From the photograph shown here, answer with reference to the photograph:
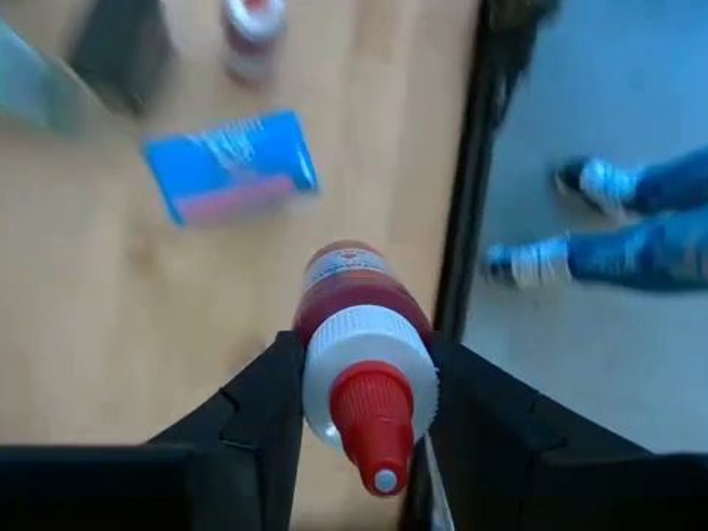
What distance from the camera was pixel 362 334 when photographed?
0.299ft

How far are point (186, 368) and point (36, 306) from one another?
0.361 feet

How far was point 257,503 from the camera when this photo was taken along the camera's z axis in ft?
0.194

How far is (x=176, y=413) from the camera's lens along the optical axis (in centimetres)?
33.7

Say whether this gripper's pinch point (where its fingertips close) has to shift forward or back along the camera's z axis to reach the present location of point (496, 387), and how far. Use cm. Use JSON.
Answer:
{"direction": "back", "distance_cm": 3.1}

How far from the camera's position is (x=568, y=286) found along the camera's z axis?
1.396 meters

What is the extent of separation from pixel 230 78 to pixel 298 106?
2.02 inches

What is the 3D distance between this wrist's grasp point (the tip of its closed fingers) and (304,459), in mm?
287

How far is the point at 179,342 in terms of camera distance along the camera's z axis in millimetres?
334

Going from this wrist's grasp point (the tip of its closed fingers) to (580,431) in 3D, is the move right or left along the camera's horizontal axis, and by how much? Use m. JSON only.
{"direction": "right", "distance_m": 0.028}

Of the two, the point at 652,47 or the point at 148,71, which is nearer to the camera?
the point at 148,71

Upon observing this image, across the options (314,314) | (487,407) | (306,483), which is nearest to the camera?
(487,407)

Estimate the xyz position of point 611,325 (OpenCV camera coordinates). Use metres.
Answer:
(0.745, 0.174, 1.441)

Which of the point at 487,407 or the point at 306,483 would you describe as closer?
the point at 487,407

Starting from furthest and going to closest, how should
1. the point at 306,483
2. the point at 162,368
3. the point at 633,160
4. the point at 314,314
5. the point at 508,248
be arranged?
1. the point at 633,160
2. the point at 508,248
3. the point at 306,483
4. the point at 162,368
5. the point at 314,314

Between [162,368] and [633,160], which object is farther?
[633,160]

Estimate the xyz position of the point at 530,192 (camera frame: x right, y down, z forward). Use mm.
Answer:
(481, -200, 1351)

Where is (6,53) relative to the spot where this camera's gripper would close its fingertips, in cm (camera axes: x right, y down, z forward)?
(-16.1, -11.7, 9.6)

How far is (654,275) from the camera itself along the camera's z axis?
3.288ft

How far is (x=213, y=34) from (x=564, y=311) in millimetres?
1309

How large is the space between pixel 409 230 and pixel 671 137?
1.433 meters

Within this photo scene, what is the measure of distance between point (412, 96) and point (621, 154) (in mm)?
1284

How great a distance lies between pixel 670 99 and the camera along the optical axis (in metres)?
1.442

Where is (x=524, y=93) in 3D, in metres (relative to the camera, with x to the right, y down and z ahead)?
(0.457, -0.464, 1.327)

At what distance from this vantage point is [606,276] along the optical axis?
1122mm

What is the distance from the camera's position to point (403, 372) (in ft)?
0.299

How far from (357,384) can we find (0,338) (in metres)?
0.325
